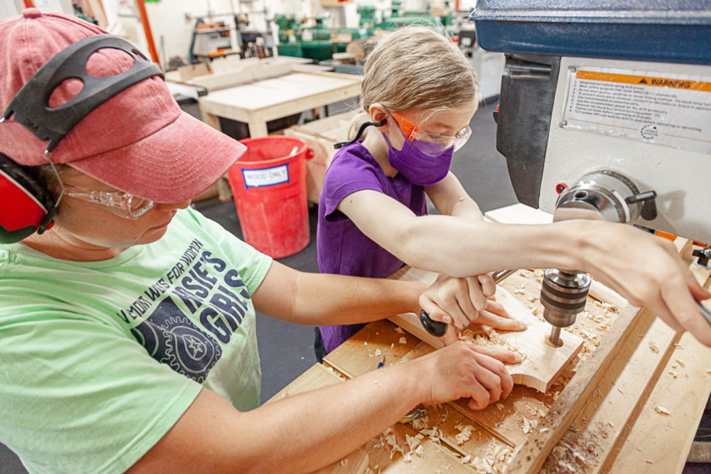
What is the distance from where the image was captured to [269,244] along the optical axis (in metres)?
2.94

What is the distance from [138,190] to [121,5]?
22.6ft

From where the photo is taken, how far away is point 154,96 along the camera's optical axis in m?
0.68

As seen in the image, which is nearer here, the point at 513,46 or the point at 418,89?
the point at 513,46

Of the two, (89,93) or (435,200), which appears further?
(435,200)

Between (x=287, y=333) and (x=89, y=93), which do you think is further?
(x=287, y=333)

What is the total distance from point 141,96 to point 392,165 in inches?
27.4

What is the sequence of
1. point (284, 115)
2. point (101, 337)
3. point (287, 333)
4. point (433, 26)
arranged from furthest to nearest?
point (284, 115) > point (287, 333) > point (433, 26) > point (101, 337)

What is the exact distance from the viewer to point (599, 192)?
1.99 ft

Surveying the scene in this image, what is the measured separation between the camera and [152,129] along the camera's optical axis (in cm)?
67

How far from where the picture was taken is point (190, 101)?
3314mm

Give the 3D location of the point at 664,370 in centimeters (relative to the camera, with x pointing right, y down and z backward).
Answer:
(72, 31, -96)

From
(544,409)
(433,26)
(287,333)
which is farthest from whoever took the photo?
(287,333)

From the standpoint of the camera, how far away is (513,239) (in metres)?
0.67

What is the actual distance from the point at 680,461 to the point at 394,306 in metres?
0.65

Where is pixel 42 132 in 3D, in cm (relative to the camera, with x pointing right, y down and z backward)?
(-43, -14, -57)

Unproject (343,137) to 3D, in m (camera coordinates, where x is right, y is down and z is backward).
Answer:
(-0.09, -0.70, -2.90)

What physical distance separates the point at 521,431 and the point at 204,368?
68 centimetres

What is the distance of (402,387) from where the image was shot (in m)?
0.85

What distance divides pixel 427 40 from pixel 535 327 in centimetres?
79

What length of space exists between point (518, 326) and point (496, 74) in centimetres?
566

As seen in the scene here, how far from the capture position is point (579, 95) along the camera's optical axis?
0.62 metres

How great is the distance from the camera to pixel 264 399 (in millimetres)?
2020
